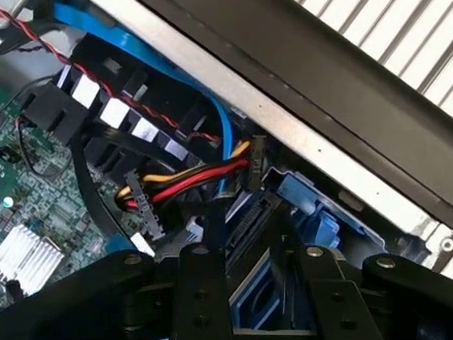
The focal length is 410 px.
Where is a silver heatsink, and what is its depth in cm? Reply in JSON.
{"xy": [27, 259], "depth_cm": 30.9}
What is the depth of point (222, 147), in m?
0.22
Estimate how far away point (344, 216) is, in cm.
18.2
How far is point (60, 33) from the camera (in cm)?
23.0
